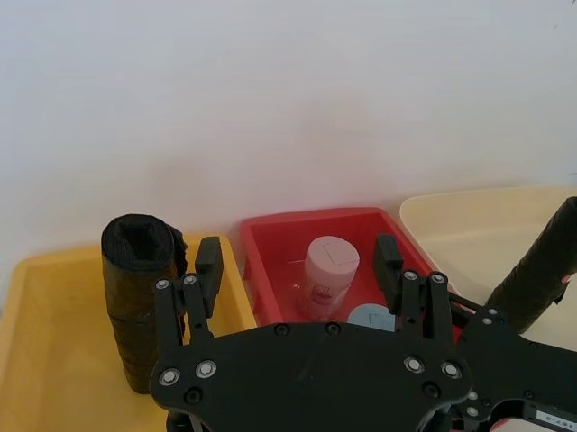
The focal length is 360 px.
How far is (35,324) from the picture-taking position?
11.71 inches

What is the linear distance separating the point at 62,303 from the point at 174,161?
0.18 meters

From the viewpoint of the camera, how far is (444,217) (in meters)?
0.50

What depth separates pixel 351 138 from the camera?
1.237 ft

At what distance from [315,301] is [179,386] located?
0.885 ft

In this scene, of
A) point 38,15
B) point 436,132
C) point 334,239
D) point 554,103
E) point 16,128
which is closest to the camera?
point 38,15

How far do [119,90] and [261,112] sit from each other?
0.381ft

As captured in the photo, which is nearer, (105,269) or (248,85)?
(105,269)

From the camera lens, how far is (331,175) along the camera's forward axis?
1.305ft

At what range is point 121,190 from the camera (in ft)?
1.00

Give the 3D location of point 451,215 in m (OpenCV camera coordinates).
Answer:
(0.235, -0.002, 0.507)

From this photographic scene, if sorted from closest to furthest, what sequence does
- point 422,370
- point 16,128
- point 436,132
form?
point 422,370, point 16,128, point 436,132

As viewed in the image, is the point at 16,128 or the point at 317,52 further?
the point at 317,52

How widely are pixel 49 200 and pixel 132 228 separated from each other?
0.382 ft

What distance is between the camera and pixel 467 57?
368 mm

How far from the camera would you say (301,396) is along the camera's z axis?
3.80 inches

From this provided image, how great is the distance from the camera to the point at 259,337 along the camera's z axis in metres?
0.11

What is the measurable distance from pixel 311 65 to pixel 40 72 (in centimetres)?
20.2

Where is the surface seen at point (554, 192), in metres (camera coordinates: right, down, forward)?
(0.440, -0.041, 0.578)

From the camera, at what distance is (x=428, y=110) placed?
1.295ft

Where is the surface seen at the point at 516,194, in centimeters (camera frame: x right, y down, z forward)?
(35.3, -3.5, 54.3)

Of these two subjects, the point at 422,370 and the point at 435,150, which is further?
the point at 435,150

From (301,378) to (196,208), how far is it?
268 millimetres
